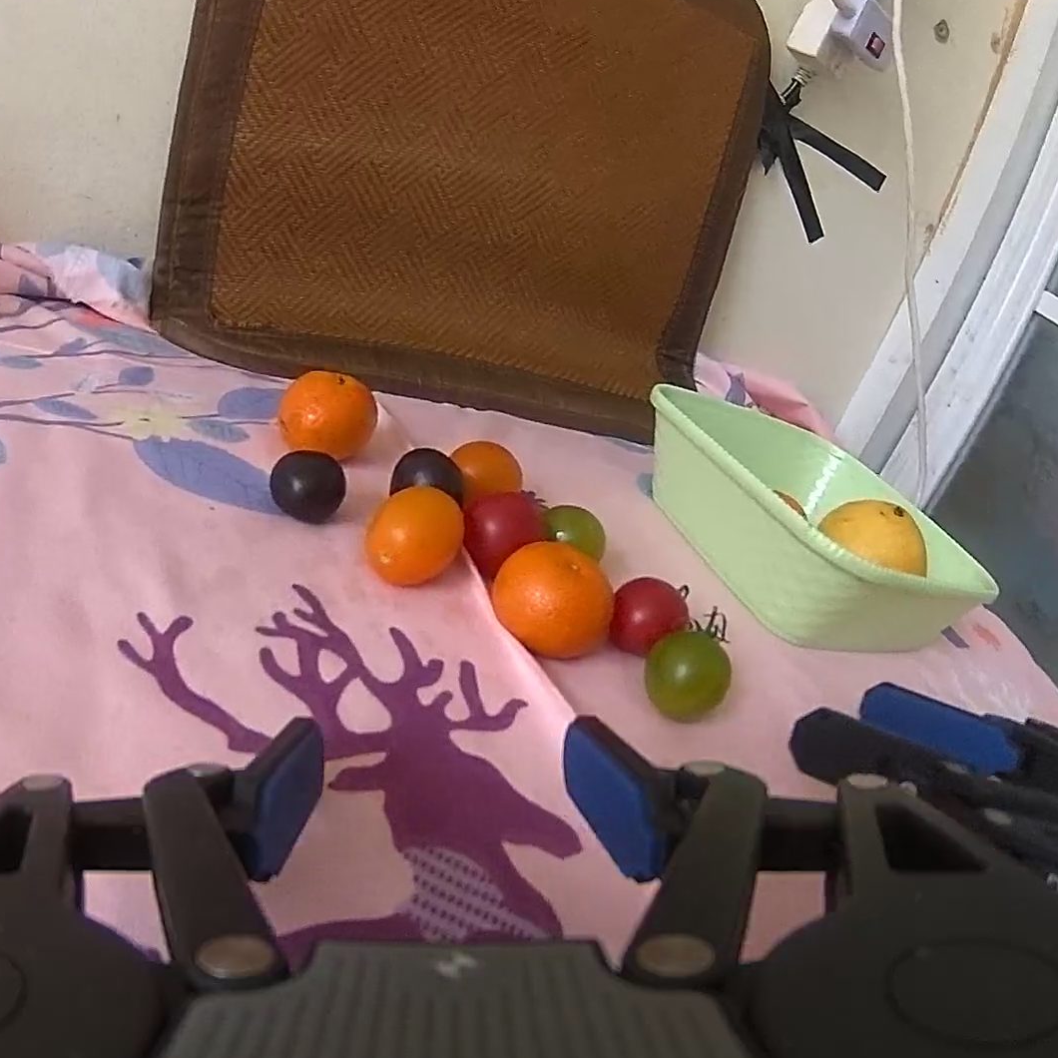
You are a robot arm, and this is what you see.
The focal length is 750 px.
Work out whether the green basket seen at (722, 462) or the green fruit seen at (688, 665) is the more distant one. the green basket
is the large orange seen at (549, 592) thinner than 1 inch across No
How far into the scene is the large orange seen at (549, 592), counting from the camera? Its depth is about 8.7 inches.
Judging from the image, how far is the green basket seen at (722, 462) from the green fruit seen at (688, 665)? Straight line: 4.8 inches.
